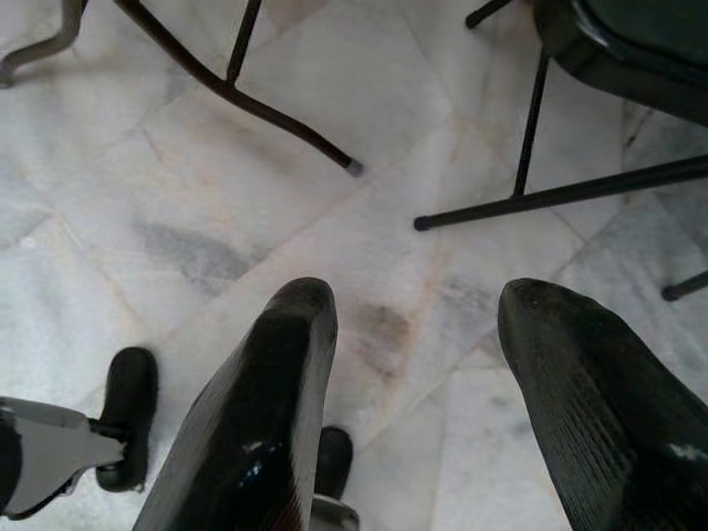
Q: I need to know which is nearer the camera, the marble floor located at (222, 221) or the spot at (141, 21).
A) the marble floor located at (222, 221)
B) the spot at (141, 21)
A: B) the spot at (141, 21)
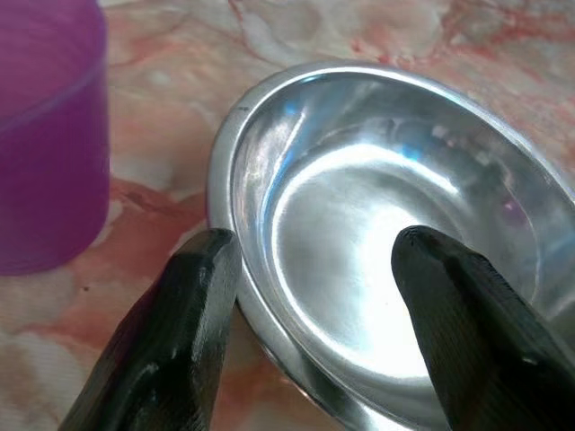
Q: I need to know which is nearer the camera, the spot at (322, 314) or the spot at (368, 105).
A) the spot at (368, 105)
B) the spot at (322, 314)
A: B) the spot at (322, 314)
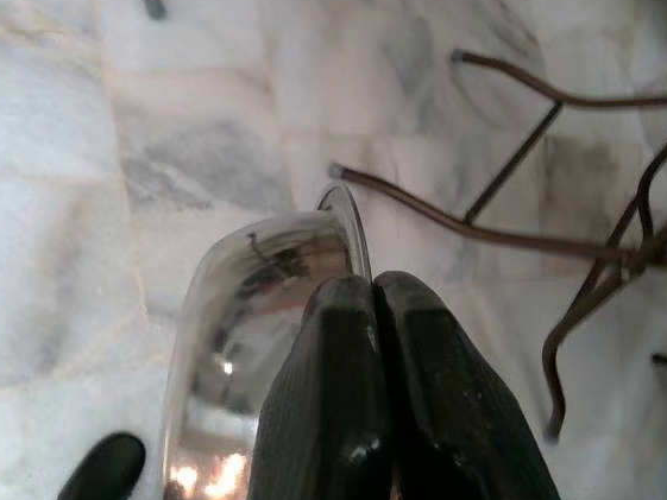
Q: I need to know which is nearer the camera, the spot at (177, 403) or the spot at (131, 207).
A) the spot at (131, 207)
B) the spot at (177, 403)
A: B) the spot at (177, 403)
